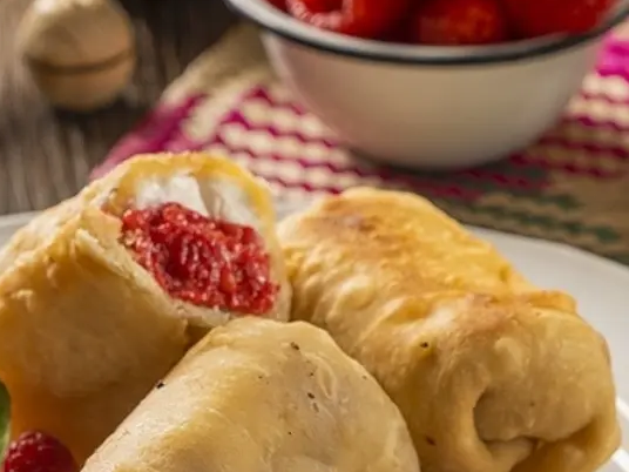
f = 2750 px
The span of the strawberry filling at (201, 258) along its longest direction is 1.3 in.
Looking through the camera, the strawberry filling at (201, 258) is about 21.5 in away.
